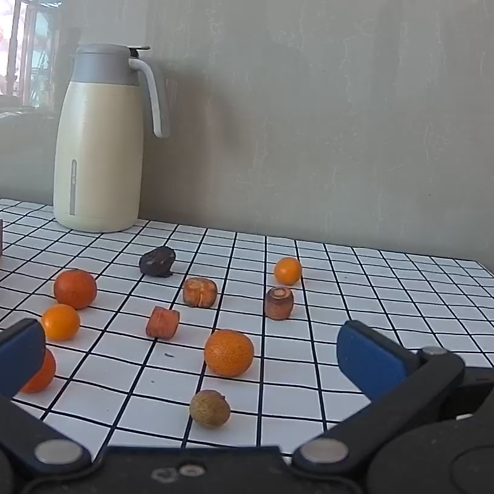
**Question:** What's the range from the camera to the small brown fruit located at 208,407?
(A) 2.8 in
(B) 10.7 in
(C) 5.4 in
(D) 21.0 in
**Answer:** B

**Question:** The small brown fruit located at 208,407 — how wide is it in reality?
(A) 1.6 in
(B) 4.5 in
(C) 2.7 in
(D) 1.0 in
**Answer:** D

